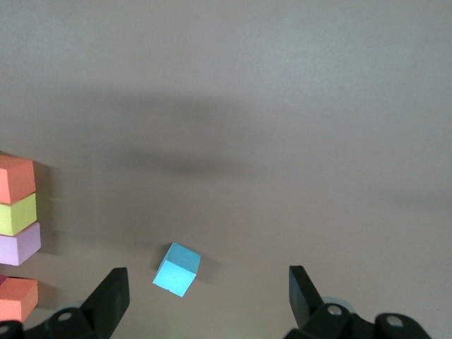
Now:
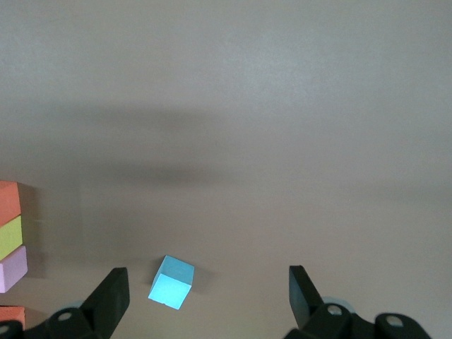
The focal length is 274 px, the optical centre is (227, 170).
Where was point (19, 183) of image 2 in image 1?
[34, 162]
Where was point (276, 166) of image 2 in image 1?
[290, 158]
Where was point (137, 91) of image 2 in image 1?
[150, 74]
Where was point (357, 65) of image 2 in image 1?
[385, 53]
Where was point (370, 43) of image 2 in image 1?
[403, 29]
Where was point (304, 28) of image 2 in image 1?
[330, 11]
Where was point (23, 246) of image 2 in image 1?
[37, 223]
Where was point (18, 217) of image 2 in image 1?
[33, 194]
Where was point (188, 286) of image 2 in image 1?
[193, 274]
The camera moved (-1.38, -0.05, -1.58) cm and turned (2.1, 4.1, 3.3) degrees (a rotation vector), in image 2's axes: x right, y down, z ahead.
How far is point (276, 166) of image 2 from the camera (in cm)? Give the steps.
In image 1: (290, 158)
Lens distortion: small
With the camera's turn undone = (290, 158) rotated by (-2.1, -4.1, -3.3) degrees = (269, 165)
Parallax in x = 269 - 276 = -7 px, too small to triangulate
Estimated depth ≈ 48.7 cm
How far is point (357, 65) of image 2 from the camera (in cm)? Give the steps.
In image 1: (385, 53)
Lens distortion: small
With the camera's turn undone = (385, 53) rotated by (-2.1, -4.1, -3.3) degrees = (352, 61)
Parallax in x = 352 - 357 = -5 px, too small to triangulate
Estimated depth ≈ 44.3 cm
